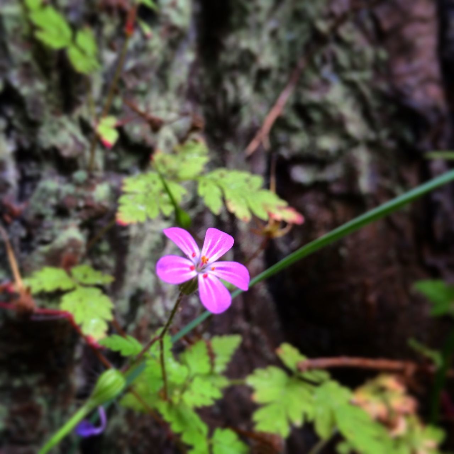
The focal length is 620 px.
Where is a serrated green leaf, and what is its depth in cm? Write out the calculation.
Position in the image: (239, 194)
Edge pixels: (198, 181), (300, 215)
Size in the image = √((300 - 198)² + (215 - 181)²) = 108 px
True size ≈ 2.2 cm
Depth = focal length × true size / size in the image = 620 × 2.2 / 108 = 12.6 cm
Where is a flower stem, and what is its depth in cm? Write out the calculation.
Position in the image: (162, 342)
Edge pixels: (164, 399), (181, 291)
Size in the image = √((181 - 164)² + (399 - 291)²) = 109 px
True size ≈ 1.8 cm
Depth = focal length × true size / size in the image = 620 × 1.8 / 109 = 10.2 cm
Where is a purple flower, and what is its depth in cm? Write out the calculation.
Position in the image: (204, 267)
Edge pixels: (163, 231), (246, 289)
Size in the image = √((246 - 163)² + (289 - 231)²) = 101 px
True size ≈ 1.5 cm
Depth = focal length × true size / size in the image = 620 × 1.5 / 101 = 9.2 cm
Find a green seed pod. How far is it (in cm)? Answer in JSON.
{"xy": [107, 387], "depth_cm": 11.2}
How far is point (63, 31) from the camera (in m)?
0.136
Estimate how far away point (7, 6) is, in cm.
13.5
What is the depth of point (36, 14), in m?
0.133
